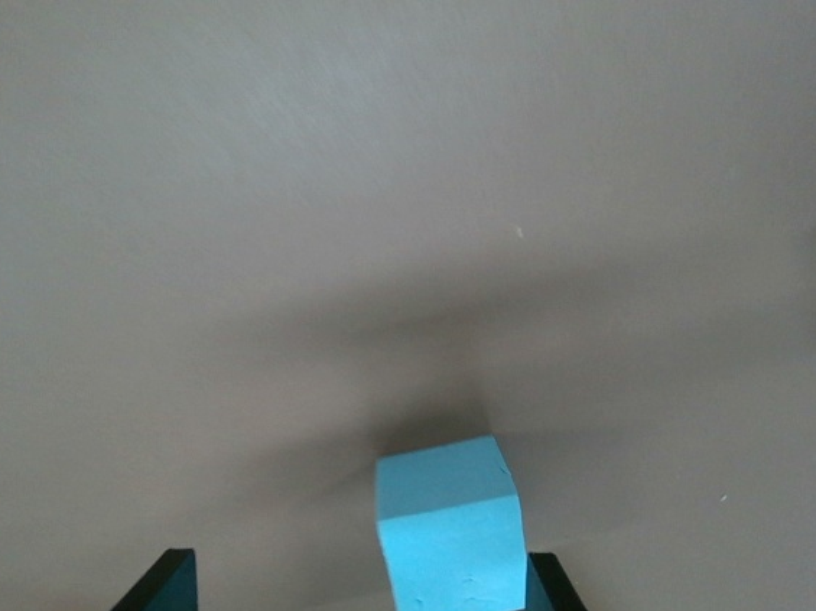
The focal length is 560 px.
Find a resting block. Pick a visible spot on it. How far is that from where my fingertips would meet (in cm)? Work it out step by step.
Where the fingertips would meet: pixel (363, 564), depth ≈ 16.4 cm
Resting block: pixel (449, 519), depth ≈ 23.9 cm
Forward = object depth - fingertip depth = 23.9 - 16.4 = 7.5 cm
Right of the fingertips ≈ 3.2 cm
Down from the fingertips ≈ 0.9 cm
Total distance = sqrt(forward^2 + right^2 + down^2) = sqrt(7.5^2 + 3.2^2 + 0.9^2) = 8.2 cm
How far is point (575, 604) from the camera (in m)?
0.121
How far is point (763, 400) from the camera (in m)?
0.291
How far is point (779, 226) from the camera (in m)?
0.266
